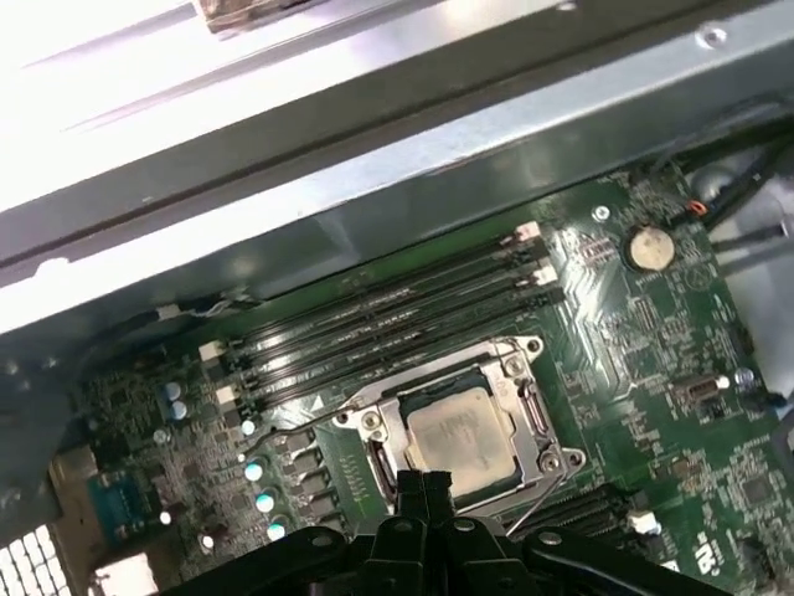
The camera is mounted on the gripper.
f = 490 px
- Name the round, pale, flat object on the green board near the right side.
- A coin battery
- To pick up the coin battery at column 649, row 246, how wide is it across?
- 0.9 in
- So how far is the object at column 372, row 450 from the coin battery at column 649, row 246?
- 6.1 in
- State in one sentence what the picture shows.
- The picture shows a black gripper over the processor socket of a green motherboard inside an open computer case.
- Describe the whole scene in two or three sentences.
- A green motherboard sits inside a metal computer case, with a processor in its socket and a row of long memory slots beside it. Metal rails of the case cross the upper part of the view, and a bright white area fills the top left corner. A black gripper reaches in from the bottom edge, near the processor.
